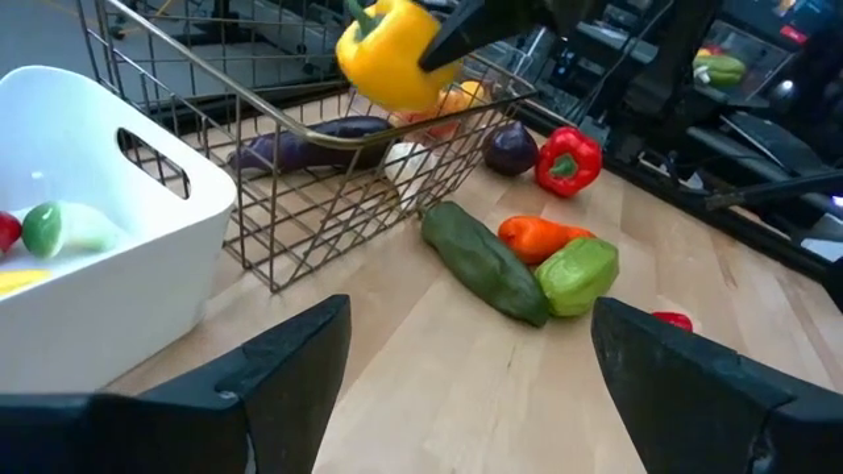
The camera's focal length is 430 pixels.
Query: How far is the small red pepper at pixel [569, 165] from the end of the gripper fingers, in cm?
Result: around 43.8 centimetres
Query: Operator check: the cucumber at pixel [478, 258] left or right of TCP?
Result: right
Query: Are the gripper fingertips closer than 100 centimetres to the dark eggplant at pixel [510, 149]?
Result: yep
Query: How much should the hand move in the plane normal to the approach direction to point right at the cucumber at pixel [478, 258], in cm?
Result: 3.0 centimetres right, then 6.9 centimetres down
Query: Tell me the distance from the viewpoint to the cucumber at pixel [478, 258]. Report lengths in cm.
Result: around 32.8 centimetres
